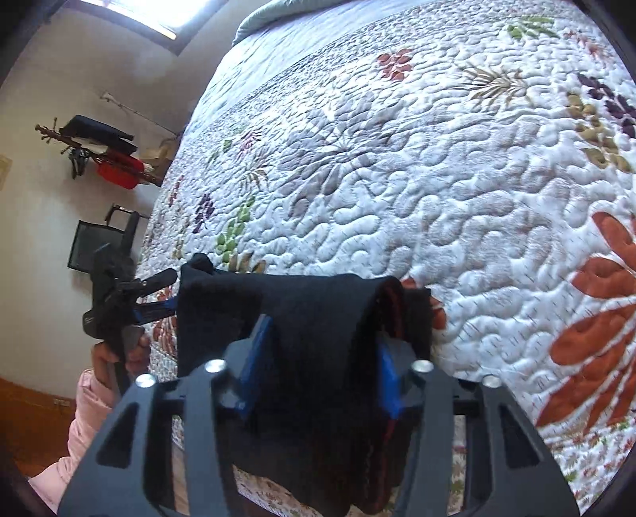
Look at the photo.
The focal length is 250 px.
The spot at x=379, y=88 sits 23.3 cm from the camera.
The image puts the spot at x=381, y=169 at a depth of 19.9 cm.
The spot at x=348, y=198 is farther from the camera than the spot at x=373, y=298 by 10.7 cm.
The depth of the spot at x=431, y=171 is 16.9 cm.
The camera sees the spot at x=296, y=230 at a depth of 24.6 cm.
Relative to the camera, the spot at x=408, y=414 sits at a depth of 6.1 cm.
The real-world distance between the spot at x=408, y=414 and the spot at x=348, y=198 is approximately 18.6 cm.
